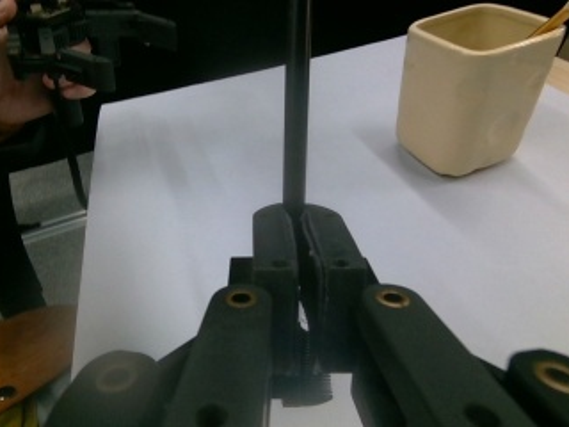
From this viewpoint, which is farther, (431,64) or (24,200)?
(24,200)

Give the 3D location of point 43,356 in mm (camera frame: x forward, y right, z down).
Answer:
(341, -223, 133)

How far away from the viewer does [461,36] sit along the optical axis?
334mm

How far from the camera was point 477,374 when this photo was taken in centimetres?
5.2

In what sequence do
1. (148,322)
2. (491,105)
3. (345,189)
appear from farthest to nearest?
1. (345,189)
2. (491,105)
3. (148,322)

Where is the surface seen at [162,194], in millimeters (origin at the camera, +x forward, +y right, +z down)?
(360, -116, -18)

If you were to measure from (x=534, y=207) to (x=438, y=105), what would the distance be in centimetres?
10.6

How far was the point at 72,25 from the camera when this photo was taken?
312mm

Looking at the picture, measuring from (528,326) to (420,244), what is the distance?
82mm

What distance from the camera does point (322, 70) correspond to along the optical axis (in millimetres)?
524

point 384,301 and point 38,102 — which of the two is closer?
point 384,301

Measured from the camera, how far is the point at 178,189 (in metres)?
0.36

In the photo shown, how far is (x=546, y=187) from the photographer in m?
0.32

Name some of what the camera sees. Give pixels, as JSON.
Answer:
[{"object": "stick", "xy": [294, 107]}]

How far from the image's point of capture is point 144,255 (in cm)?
30.5

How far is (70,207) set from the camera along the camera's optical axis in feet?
4.79

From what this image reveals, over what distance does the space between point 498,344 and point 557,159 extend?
0.20m

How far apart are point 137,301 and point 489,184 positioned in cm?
29.4
